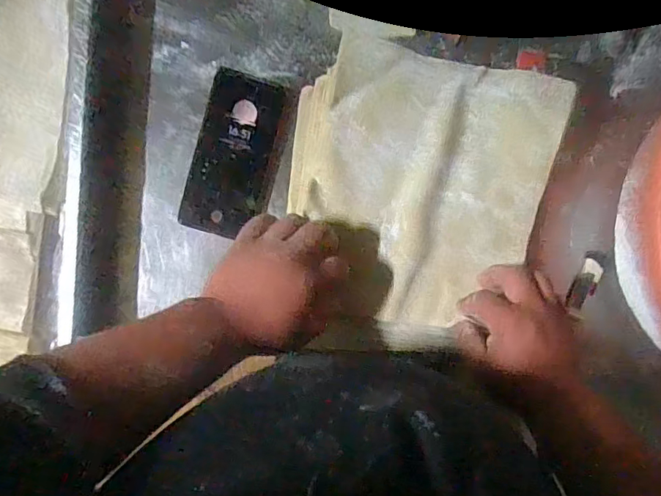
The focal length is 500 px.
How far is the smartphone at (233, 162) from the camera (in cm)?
50.5
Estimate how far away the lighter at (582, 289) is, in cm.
55.4
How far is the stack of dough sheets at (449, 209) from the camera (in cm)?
49.8
